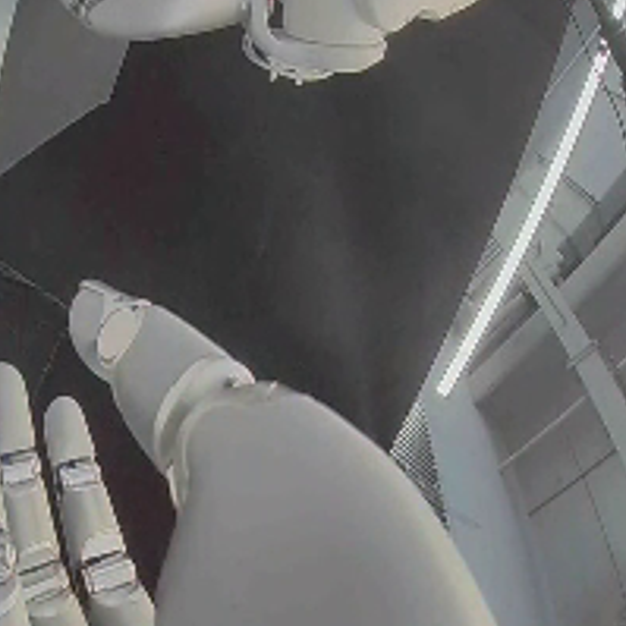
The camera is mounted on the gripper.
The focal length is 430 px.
### Is point 70,177 more distant from the camera than 200 cm?
no

### What distance is point 42,341 from the camera at, in centimeters? Tell me briefly.
The z-distance from the camera to point 42,341 is 76.8 cm.

### What's the spatial distance between point 476,224 and point 451,438, in centimeters? Tell me briefly.
As the crow flies, point 476,224 to point 451,438 is 132.4 cm.

### Give the depth of point 476,224 relative to the camera. In centimeters, please. Tell me briefly.
Measured from the camera, point 476,224 is 110.9 cm away.

